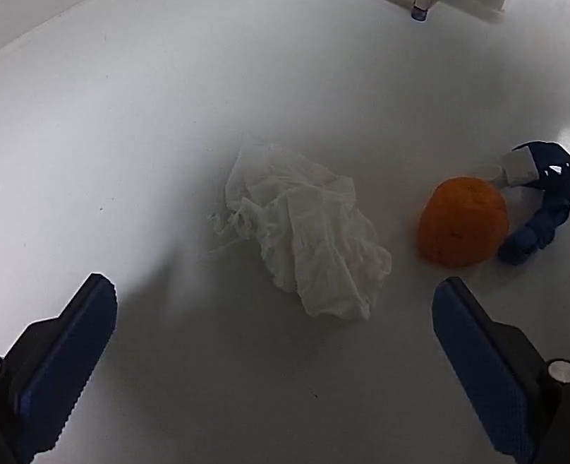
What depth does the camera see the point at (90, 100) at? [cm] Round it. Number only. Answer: 23
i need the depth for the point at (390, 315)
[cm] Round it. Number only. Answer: 18
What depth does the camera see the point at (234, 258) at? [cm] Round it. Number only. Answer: 19
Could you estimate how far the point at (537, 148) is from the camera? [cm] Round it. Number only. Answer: 20
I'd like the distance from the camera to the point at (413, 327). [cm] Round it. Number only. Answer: 18
